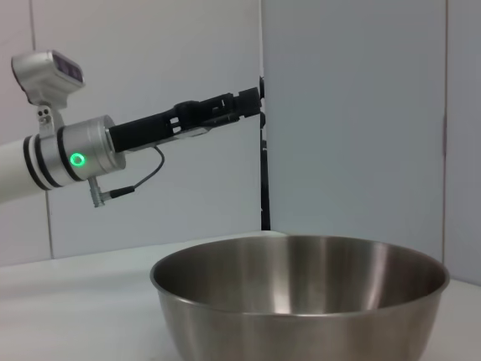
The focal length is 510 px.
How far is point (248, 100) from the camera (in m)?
0.53
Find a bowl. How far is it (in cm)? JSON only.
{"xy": [284, 319], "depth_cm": 28.0}
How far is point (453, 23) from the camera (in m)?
0.60
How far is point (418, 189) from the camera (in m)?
0.68
